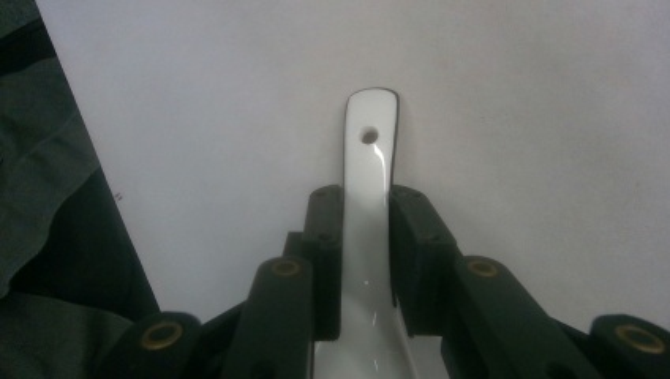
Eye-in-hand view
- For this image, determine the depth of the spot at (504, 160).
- ~11.1 centimeters
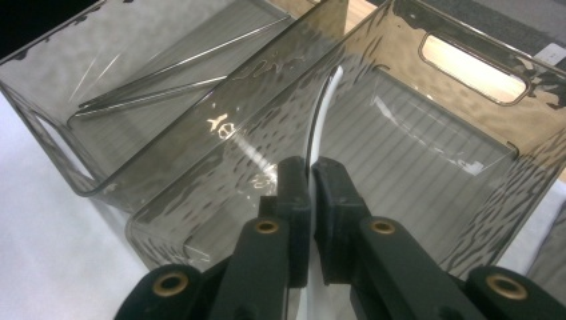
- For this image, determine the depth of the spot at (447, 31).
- ~22.1 centimeters
